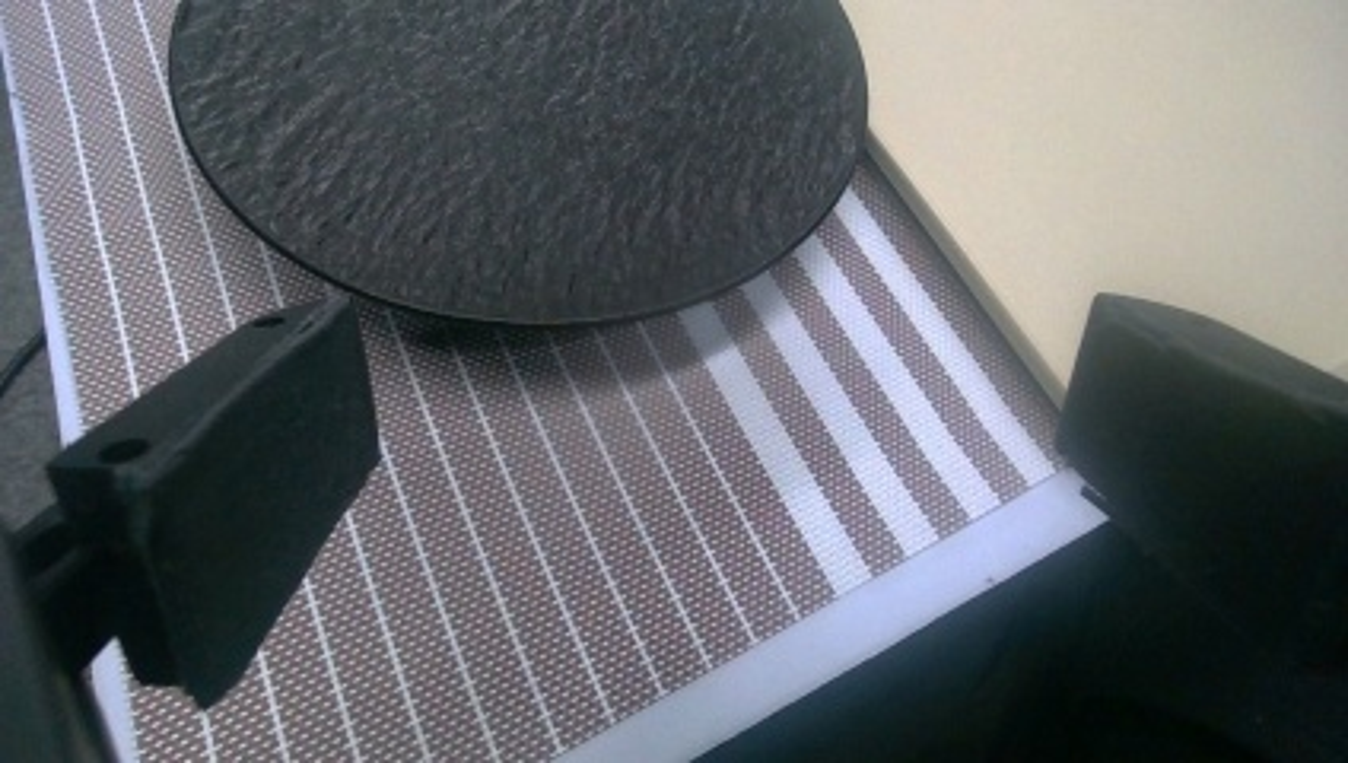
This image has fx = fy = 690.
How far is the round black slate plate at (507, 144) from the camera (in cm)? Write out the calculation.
Real size ≈ 18.3 cm
Edge pixels: (195, 162), (856, 162)
Size in the image = 856 - 195 = 661 px
Distance from the camera = focal length * real size / size in the image = 690 * 18.3 / 661 = 19.1 cm
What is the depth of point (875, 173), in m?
0.238
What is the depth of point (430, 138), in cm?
20.3
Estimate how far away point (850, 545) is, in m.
0.181
